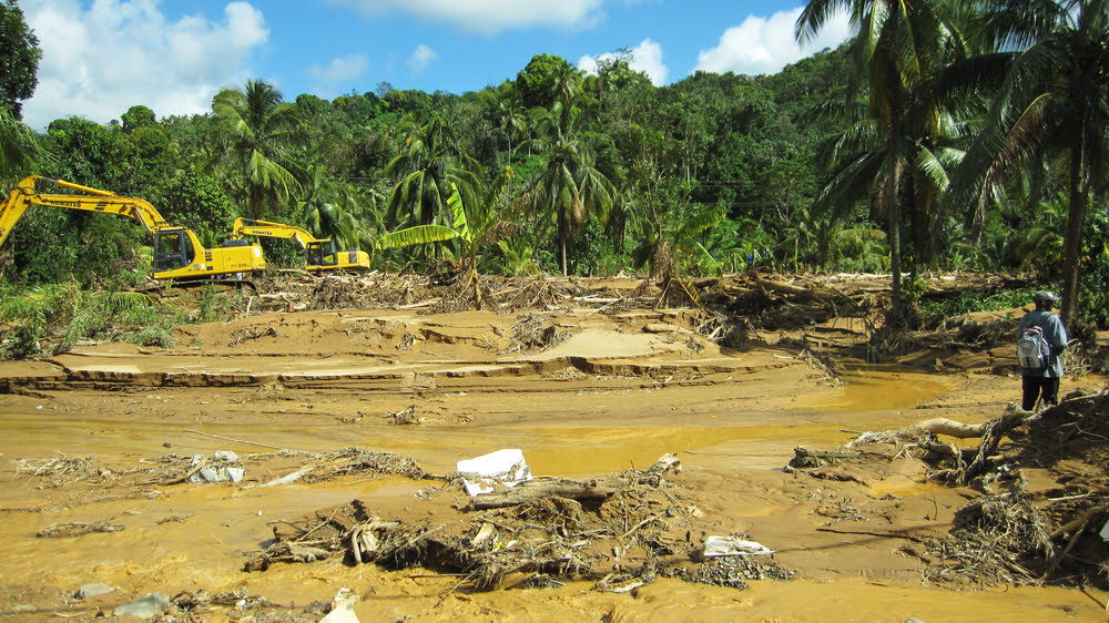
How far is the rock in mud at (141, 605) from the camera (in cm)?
423.0
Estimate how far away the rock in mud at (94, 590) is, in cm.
446.5
